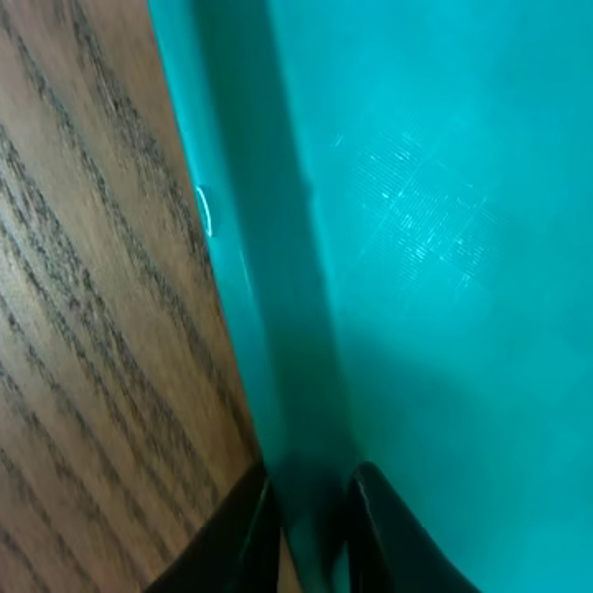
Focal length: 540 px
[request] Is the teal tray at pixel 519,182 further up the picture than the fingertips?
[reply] Yes.
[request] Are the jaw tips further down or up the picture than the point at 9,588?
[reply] Up.
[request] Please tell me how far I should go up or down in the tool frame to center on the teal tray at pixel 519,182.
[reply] 5.0 centimeters up.
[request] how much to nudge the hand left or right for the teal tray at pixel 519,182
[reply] 3.6 centimeters to the right.
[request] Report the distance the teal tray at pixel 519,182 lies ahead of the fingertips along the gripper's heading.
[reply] 2.0 centimeters.
